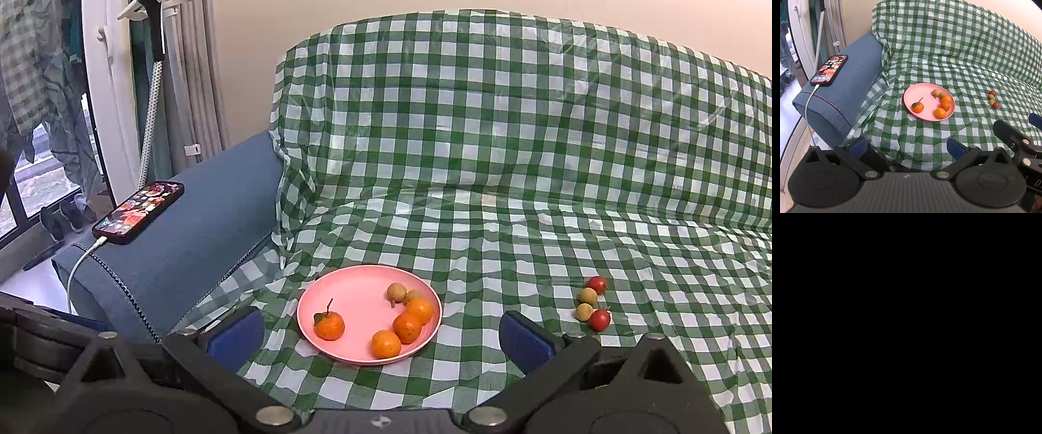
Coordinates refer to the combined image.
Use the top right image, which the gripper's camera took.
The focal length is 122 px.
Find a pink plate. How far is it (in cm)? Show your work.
Position in the image: (923, 92)
Opposite edges: (905, 91), (953, 112)
Size in pixels = sqrt((953 - 905)**2 + (112 - 91)**2) = 52 px
Physical size ~ 20.0 cm
Distance = focal length * physical size / size in pixels = 122 * 20.0 / 52 = 46.9 cm
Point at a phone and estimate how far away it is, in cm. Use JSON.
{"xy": [829, 70], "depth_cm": 29.9}
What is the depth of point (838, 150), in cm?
8.2
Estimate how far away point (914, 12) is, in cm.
55.6
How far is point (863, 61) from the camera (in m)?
0.408
